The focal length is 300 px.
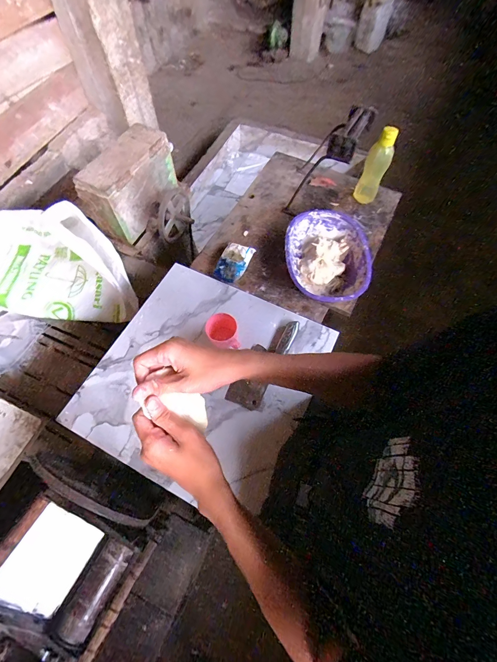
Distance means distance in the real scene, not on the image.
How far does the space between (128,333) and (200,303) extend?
0.666 feet

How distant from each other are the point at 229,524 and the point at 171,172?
1.227m

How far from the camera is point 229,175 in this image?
7.805ft

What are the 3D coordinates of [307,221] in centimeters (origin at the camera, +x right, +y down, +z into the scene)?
(17.7, -32.8, 90.8)

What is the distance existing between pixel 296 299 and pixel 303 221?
0.243 meters

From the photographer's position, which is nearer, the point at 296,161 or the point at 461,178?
the point at 461,178

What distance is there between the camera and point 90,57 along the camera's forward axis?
1.497 metres

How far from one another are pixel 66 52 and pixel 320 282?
1786 mm

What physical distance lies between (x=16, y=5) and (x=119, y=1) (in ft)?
1.376

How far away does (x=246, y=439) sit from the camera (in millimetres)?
675

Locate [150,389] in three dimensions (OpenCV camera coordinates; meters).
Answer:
(-0.115, 0.069, 0.355)

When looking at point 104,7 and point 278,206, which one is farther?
point 104,7

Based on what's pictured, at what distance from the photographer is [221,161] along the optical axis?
2.305 m

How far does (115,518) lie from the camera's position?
525 mm

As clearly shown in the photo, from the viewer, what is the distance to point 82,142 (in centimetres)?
171.0

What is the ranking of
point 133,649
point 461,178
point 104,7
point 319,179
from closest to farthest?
point 461,178
point 133,649
point 319,179
point 104,7

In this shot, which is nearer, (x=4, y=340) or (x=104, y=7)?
(x=4, y=340)

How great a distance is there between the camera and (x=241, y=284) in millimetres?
862

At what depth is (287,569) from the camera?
383 millimetres

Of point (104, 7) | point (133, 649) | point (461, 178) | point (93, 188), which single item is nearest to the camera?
point (461, 178)

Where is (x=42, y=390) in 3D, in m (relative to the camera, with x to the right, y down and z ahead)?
(-0.773, 0.223, 1.134)

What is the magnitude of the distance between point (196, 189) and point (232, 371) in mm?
2182

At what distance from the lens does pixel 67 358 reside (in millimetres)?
1193
